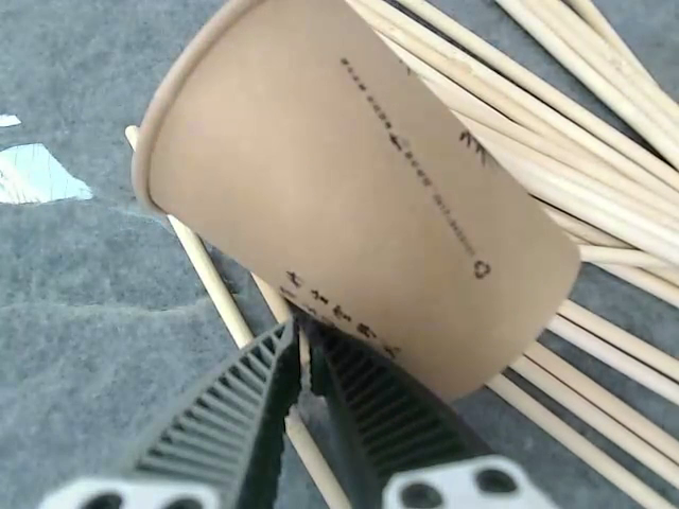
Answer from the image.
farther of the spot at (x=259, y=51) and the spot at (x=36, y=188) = the spot at (x=36, y=188)
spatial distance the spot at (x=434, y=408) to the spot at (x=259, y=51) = 3.0 inches
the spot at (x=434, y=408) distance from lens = 3.5 inches
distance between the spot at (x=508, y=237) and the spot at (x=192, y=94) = 2.8 inches
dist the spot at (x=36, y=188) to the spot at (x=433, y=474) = 6.4 inches
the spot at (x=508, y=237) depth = 4.0 inches
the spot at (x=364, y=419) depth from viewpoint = 3.5 inches
